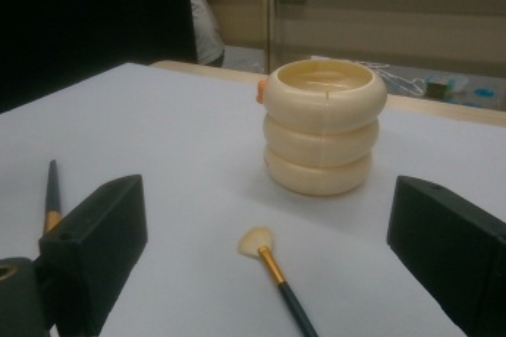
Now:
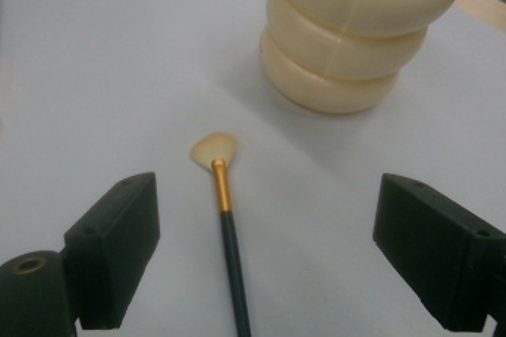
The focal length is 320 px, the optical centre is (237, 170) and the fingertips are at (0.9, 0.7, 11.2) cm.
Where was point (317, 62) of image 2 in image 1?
[313, 159]
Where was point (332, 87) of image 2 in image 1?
[329, 174]
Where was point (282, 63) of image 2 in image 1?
[287, 168]
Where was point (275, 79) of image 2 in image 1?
[284, 181]
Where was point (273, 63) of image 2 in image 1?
[280, 170]
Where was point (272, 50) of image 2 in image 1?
[276, 161]
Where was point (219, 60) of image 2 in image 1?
[236, 179]
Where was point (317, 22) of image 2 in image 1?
[304, 132]
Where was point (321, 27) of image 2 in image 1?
[308, 134]
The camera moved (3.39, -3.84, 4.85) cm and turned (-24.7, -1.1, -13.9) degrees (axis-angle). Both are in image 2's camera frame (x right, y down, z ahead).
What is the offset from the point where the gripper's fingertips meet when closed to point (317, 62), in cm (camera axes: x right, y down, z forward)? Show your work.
In image 1: (313, 159)
Lens distortion: small
Without the rotation = (313, 159) rotated by (24.7, 1.1, 13.9) degrees = (346, 33)
Disparity in x = 346 - 317 = 29 px
Pixels from centre = 346 - 237 = 109 px
Depth = (focal length · move right - pixels from centre · move ahead) / disparity = (320 · 3.39 - 109 · 4.85) / 29 = (1084.8 - 528.65) / 29 = 556.15 / 29 = 19.2 cm
Right of the camera = (x - centre x) · depth / focal length = (317 - 237) · 19.2 / 320 = 4.8 cm
Down from the camera = (y - centre y) · depth / focal length = (62 - 170) · 19.2 / 320 = -6.5 cm
From the fingertips = (right, down, depth) - fingertips = (4.8, -6.5, 19.2) - (0.9, 0.7, 11.2) = (3.9, -7.2, 8.0) cm
Would the fingertips close on that exact spot? no
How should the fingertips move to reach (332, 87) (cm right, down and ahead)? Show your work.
In image 1: (329, 174)
Lens distortion: small
Without the rotation = (329, 174) rotated by (24.7, 1.1, 13.9) degrees = (357, 55)
Disparity in y = 55 - 87 = -32 px
Pixels from centre = 55 - 170 = -115 px
Depth = (focal length · move down - pixels from centre · move ahead) / disparity = (320 · (-3.84) - (-115) · 4.85) / (-32) = (-1228.8 - (-557.75)) / (-32) = -671.05 / (-32) = 21.0 cm
Right of the camera = (x - centre x) · depth / focal length = (332 - 237) · 21.0 / 320 = 6.2 cm
Down from the camera = (y - centre y) · depth / focal length = (87 - 170) · 21.0 / 320 = -5.4 cm
From the fingertips = (right, down, depth) - fingertips = (6.2, -5.4, 21.0) - (0.9, 0.7, 11.2) = (5.3, -6.1, 9.8) cm
Would the fingertips close on that exact spot? no
